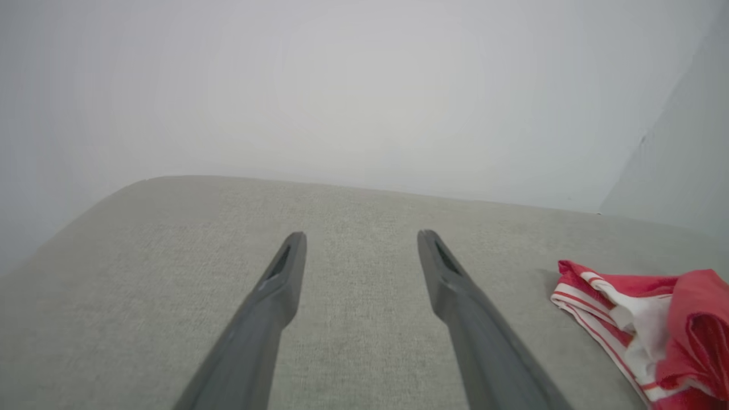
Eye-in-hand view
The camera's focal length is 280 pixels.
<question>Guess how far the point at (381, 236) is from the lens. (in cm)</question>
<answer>32.9 centimeters.</answer>
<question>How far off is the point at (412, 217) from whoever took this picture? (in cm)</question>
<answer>37.4 centimeters.</answer>
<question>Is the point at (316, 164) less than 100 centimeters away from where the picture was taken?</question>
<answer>Yep.</answer>
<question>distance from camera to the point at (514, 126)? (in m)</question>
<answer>0.593 meters.</answer>
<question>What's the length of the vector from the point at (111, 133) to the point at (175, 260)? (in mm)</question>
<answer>455 millimeters.</answer>
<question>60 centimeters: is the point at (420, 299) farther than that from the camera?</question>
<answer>Nope.</answer>
